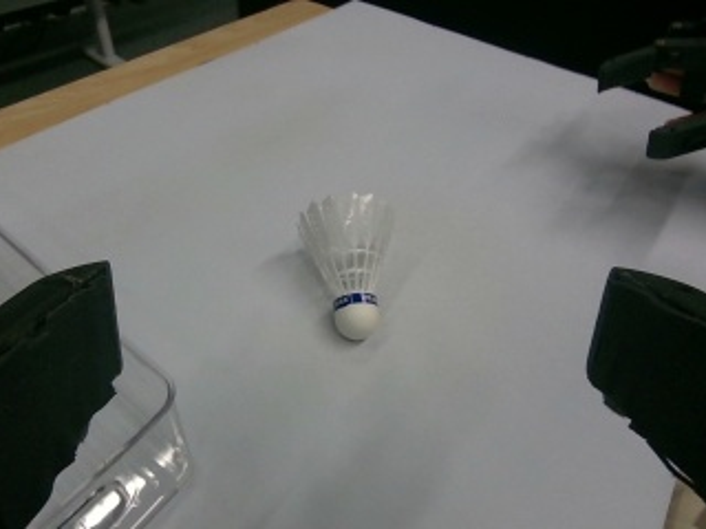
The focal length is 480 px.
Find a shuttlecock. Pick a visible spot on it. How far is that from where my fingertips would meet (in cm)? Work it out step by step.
Where the fingertips would meet: at (349, 296), depth: about 11.4 cm
Shuttlecock: at (349, 265), depth: about 27.9 cm
Ahead = object depth - fingertip depth = 27.9 - 11.4 = 16.5 cm
Right of the fingertips: about 1.4 cm
Down from the fingertips: about -0.7 cm
Straight-line distance = sqrt(ahead^2 + right^2 + down^2) = sqrt(16.5^2 + 1.4^2 + (-0.7)^2) = 16.6 cm
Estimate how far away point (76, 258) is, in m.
0.314
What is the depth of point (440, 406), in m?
0.259
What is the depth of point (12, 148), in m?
0.390
